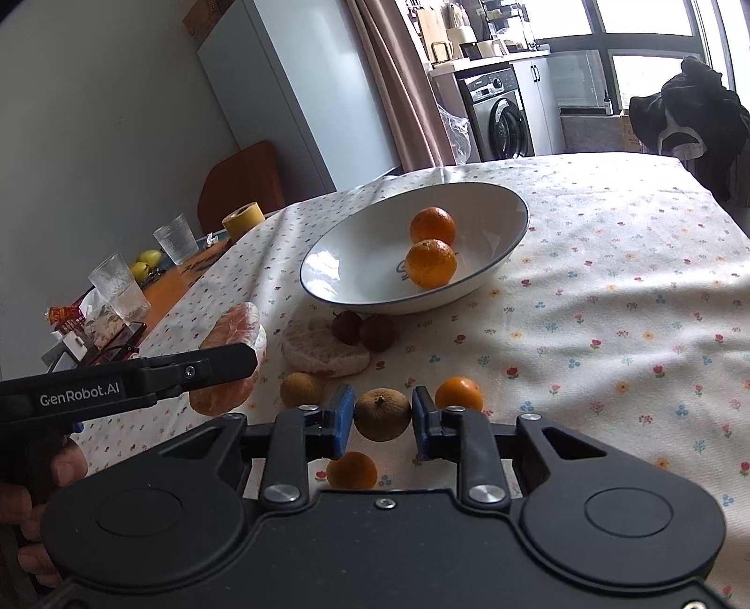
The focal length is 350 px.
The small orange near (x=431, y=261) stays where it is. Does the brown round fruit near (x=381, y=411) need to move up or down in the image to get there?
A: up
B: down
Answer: A
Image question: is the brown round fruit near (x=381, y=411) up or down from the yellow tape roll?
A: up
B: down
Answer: B
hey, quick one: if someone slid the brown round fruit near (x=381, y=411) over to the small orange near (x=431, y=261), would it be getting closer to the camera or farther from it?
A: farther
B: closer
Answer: A
